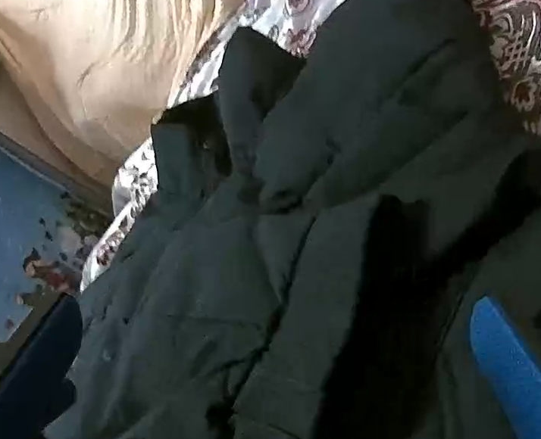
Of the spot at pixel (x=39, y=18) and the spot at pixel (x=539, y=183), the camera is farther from the spot at pixel (x=39, y=18).
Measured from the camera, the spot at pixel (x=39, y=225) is 124 cm away.
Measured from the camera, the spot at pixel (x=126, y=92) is 124 cm away.
